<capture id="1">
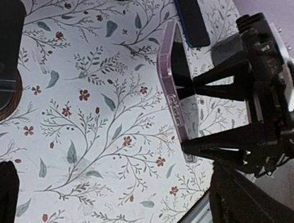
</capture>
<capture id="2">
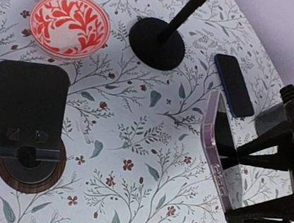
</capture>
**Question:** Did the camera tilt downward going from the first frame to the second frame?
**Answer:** No.

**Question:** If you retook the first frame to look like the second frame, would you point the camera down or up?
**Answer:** Up.

